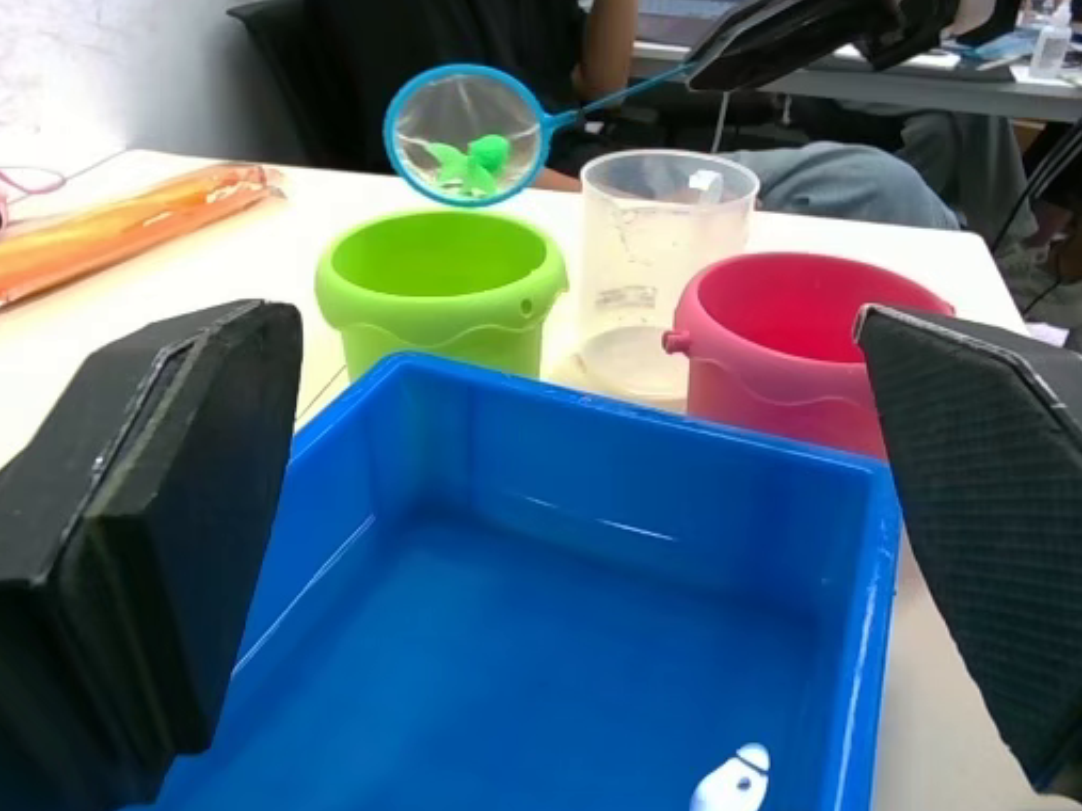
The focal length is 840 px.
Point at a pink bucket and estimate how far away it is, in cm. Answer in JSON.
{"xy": [756, 351], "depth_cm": 31.6}
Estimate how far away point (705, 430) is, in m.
0.293
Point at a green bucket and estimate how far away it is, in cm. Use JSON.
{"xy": [447, 304], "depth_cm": 35.1}
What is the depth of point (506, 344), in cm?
36.4
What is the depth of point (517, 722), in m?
0.271
